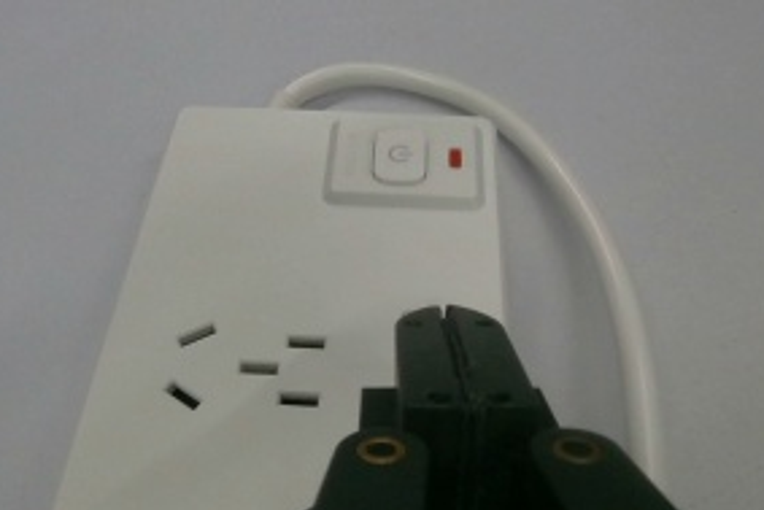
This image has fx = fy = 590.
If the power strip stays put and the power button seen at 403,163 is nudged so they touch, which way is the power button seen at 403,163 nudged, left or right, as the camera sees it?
left
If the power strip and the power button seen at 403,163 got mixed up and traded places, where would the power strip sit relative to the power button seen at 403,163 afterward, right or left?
right
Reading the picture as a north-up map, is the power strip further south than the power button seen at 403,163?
yes
